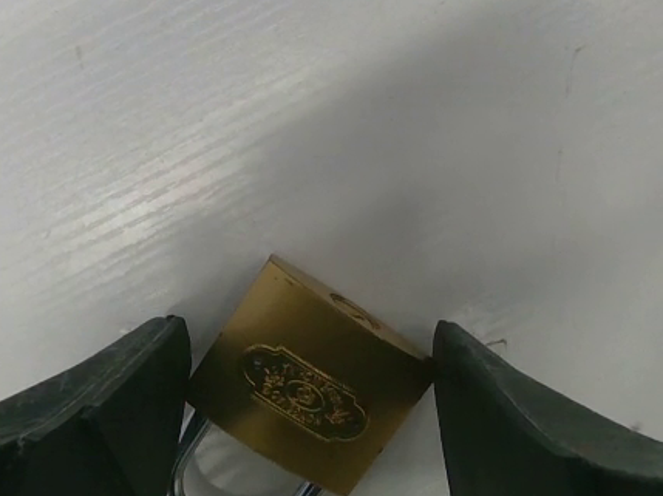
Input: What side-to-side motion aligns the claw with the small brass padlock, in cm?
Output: left: 0.1 centimeters
